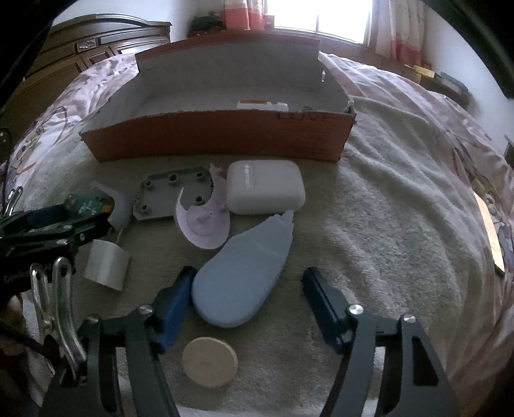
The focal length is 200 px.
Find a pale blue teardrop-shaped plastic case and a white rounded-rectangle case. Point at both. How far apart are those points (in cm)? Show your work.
Pale blue teardrop-shaped plastic case: at (239, 274), depth ~ 10.4 cm
White rounded-rectangle case: at (264, 191), depth ~ 12.7 cm
Difference in the image plane ~ 5.1 cm
Depth difference = 12.7 - 10.4 = 2.3 cm
Distance = sqrt(difference in the image plane**2 + depth difference**2) = sqrt(5.1**2 + 2.3**2) = 5.6 cm
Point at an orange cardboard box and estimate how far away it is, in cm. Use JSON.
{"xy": [225, 138], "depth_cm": 15.2}
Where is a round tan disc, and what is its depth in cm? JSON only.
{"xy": [210, 360], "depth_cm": 8.4}
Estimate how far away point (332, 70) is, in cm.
30.7
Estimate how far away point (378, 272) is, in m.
0.113
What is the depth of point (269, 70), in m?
0.221
